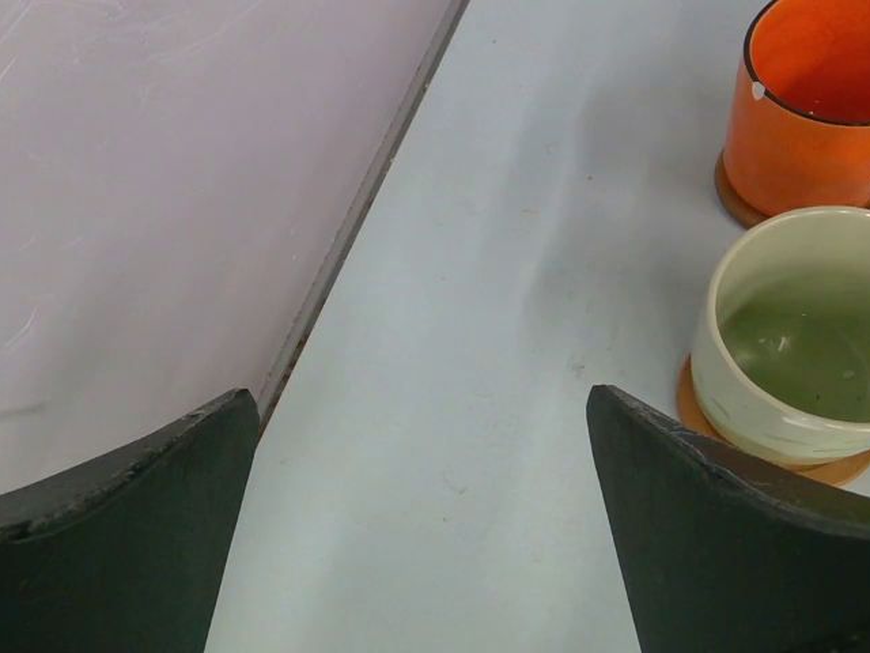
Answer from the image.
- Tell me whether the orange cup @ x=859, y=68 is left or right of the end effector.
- right
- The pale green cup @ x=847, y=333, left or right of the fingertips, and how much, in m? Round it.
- right: 0.20m
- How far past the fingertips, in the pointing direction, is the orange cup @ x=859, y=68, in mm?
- 201mm
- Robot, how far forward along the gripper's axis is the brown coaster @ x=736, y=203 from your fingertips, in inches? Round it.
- 7in
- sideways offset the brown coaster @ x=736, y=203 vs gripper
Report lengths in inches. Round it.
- right: 7in
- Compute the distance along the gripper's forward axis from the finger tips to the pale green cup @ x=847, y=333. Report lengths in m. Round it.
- 0.09m
